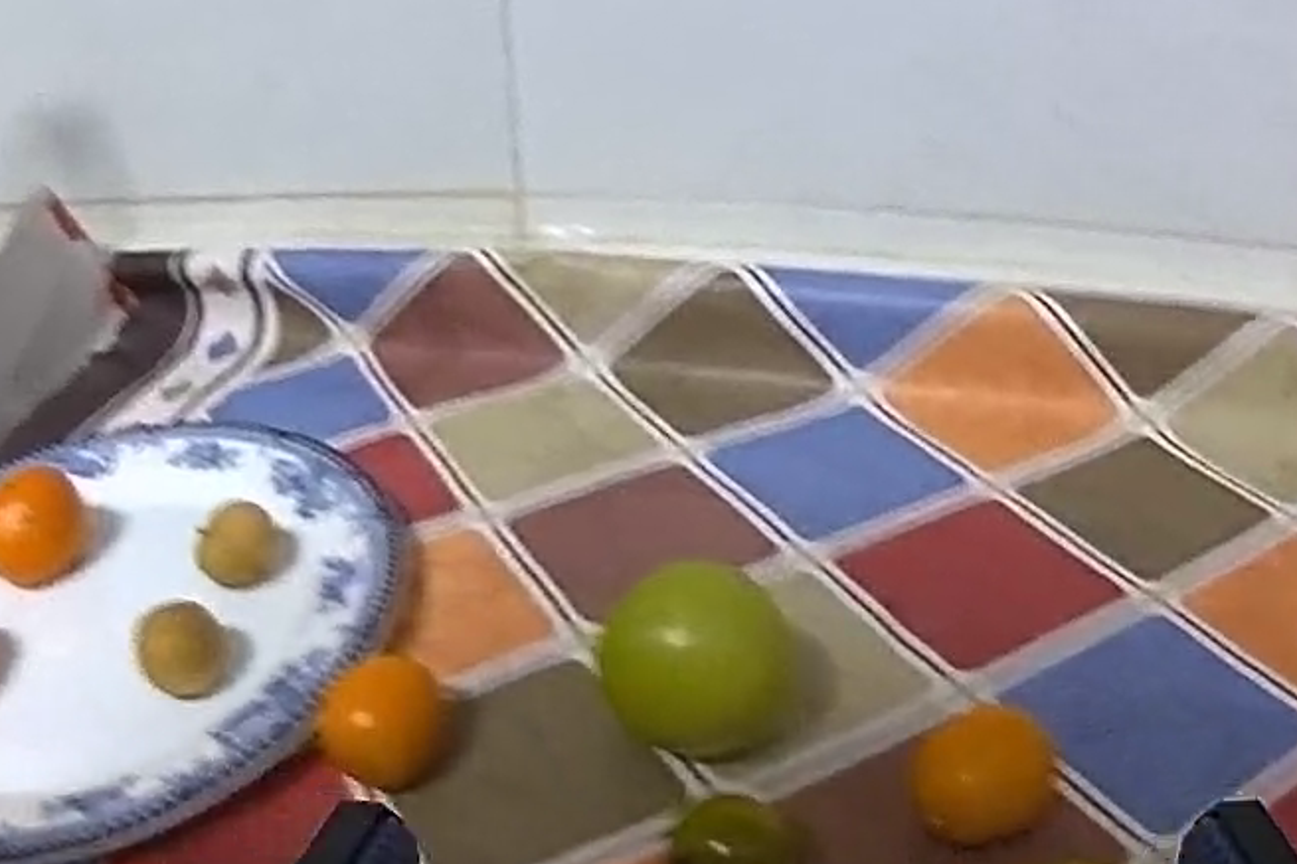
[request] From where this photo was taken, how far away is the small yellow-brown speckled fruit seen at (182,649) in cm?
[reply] about 30.9 centimetres
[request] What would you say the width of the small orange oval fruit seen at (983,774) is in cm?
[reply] about 3.6 centimetres
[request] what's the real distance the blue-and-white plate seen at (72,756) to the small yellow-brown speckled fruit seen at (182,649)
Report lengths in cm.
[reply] about 4.7 centimetres
